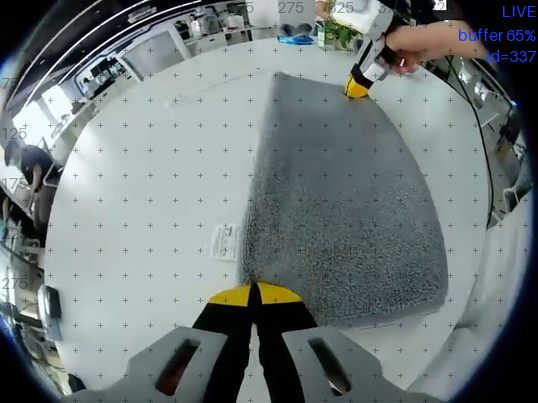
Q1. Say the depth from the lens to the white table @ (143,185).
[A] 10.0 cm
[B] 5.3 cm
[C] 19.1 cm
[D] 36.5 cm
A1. C

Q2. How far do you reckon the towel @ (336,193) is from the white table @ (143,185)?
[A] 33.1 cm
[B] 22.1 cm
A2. B

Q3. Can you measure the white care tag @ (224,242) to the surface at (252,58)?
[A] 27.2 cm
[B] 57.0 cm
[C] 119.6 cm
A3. B

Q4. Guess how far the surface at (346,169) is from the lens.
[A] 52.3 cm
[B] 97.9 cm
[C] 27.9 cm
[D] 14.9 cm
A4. D

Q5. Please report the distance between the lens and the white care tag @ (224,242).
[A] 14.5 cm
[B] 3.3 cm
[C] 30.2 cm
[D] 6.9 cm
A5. A

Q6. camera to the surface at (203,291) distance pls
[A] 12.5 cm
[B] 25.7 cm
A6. A

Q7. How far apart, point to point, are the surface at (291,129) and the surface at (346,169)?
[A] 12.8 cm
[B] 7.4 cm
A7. B

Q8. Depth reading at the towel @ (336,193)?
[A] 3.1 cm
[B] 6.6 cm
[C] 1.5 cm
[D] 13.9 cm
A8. D

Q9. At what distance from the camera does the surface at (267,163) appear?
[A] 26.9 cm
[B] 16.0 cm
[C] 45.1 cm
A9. B

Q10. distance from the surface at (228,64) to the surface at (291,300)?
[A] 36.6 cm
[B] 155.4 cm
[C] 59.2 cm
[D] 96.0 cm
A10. C

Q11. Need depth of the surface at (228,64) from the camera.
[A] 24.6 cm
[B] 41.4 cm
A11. B

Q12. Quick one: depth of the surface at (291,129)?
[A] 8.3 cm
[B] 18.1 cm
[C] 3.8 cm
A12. B

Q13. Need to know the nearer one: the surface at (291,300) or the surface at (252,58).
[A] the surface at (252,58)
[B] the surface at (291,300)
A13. B

